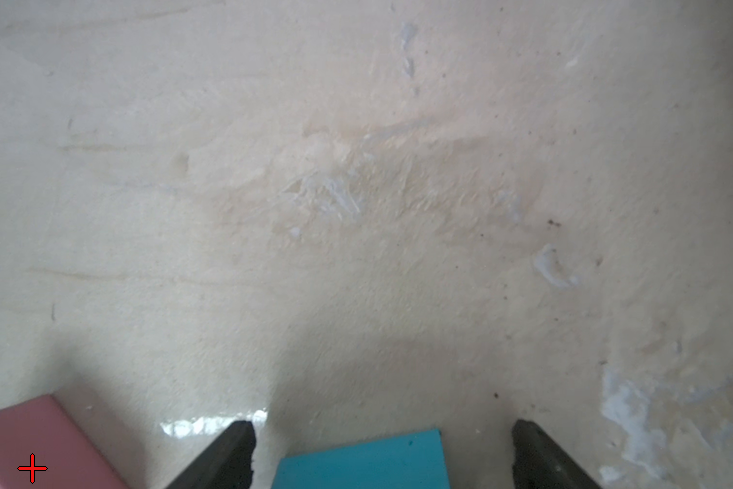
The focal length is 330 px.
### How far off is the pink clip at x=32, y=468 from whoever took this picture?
9.5 cm

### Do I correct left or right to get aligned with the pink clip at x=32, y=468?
Left

